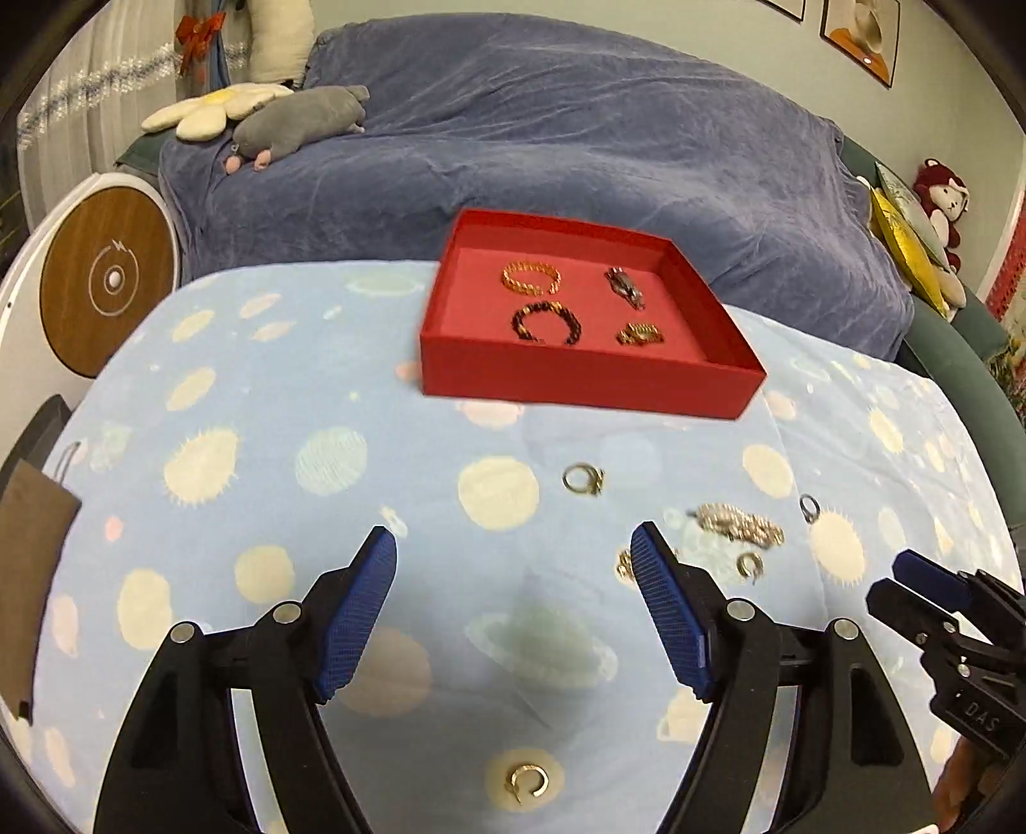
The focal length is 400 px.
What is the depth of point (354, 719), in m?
0.132
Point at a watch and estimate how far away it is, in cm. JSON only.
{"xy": [624, 287], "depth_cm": 37.7}
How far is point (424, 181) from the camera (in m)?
0.694
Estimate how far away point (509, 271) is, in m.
0.380
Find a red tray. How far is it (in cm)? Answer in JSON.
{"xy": [578, 379], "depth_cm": 24.7}
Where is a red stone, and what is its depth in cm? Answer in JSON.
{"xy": [584, 480], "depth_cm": 23.1}
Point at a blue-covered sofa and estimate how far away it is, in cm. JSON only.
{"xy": [546, 129], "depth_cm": 87.6}
